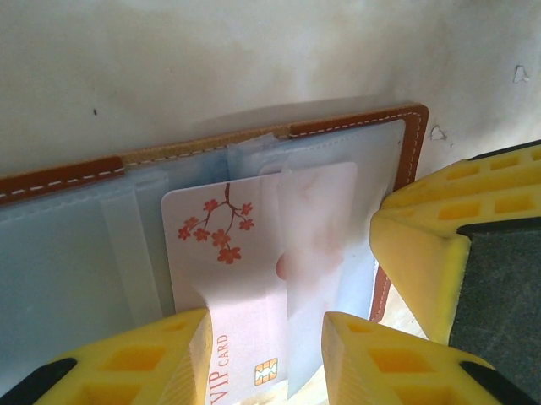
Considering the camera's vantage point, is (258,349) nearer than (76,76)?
No

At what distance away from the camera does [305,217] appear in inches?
4.13

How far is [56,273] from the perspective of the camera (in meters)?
0.073

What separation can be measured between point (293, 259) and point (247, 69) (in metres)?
0.060

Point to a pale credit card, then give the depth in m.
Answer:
(228, 278), 0.097 m

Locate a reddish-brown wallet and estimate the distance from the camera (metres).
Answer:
(355, 128), 0.101 metres

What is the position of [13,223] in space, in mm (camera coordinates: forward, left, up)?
(64, 49, -3)

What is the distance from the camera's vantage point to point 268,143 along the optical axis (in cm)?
8.7

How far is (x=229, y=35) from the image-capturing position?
2.88 inches

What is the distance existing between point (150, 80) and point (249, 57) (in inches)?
0.94

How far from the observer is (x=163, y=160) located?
0.248ft

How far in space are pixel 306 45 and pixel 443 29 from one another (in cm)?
5.5

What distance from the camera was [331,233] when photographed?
0.383 feet

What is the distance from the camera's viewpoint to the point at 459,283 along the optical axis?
79 mm

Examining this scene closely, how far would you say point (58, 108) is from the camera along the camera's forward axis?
2.47 inches

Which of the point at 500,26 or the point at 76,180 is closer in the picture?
the point at 76,180

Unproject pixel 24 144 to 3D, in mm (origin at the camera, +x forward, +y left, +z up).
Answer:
(62, 46, 12)

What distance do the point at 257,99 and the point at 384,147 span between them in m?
0.050

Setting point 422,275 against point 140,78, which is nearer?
point 140,78
